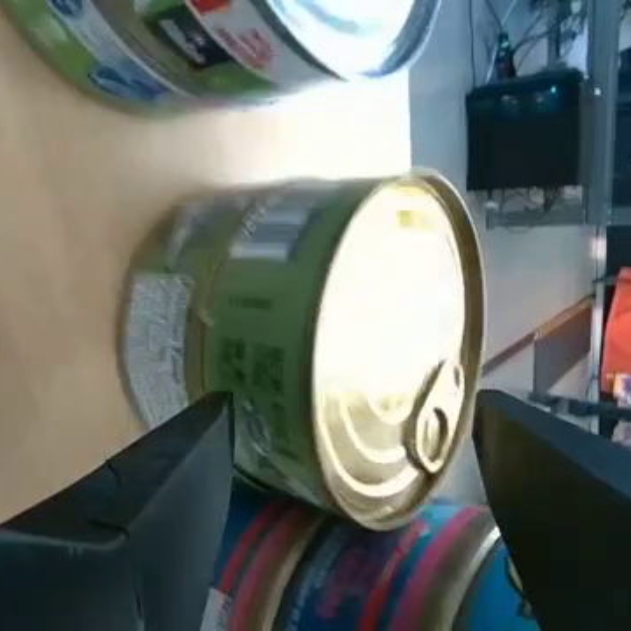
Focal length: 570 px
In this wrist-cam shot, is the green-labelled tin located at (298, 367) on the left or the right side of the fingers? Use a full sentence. Aligning the TCP with the green-labelled tin located at (298, 367) requires a shift to the left.
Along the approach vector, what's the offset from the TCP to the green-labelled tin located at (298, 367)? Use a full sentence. To be level with the green-labelled tin located at (298, 367), the gripper must still advance 0.011 m.
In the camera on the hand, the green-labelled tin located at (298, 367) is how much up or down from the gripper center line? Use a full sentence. In the gripper frame, the green-labelled tin located at (298, 367)'s up/down displacement from the approach line is 0.004 m up.
